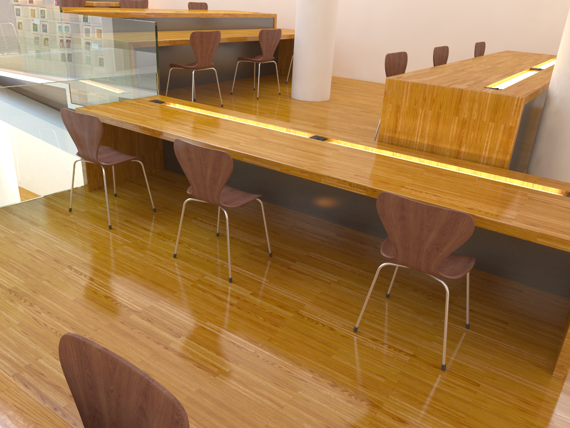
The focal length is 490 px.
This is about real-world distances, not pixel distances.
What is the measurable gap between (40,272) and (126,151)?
4.74ft

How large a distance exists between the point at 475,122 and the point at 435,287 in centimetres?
92

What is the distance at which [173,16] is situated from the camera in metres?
5.25

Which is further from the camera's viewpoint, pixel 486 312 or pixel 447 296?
pixel 486 312

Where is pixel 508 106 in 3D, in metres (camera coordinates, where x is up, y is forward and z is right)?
(0.55, 2.55, 1.16)

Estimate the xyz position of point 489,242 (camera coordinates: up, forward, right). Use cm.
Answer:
(-16, 277, 115)

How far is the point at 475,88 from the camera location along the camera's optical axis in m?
2.66

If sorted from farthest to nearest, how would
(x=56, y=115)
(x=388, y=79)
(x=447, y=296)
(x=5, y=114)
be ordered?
(x=56, y=115), (x=5, y=114), (x=388, y=79), (x=447, y=296)

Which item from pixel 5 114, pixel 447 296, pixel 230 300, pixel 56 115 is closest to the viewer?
pixel 447 296

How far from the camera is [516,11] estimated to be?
5559mm

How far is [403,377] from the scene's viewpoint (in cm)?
200

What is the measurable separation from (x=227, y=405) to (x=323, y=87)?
4050 mm

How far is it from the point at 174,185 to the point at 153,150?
408 millimetres

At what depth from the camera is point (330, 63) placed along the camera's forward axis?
17.1 ft

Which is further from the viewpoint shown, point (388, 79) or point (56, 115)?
point (56, 115)

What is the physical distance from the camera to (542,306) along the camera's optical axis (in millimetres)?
2537

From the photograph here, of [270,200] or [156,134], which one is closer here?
[156,134]

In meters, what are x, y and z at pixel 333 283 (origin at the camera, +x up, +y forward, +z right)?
(-0.37, 2.62, 0.26)

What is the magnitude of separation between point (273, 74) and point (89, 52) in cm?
310

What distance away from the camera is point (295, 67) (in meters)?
5.24

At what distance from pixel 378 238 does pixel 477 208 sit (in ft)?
3.61

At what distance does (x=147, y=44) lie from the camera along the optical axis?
12.7 ft

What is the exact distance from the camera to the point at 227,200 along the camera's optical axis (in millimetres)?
2633
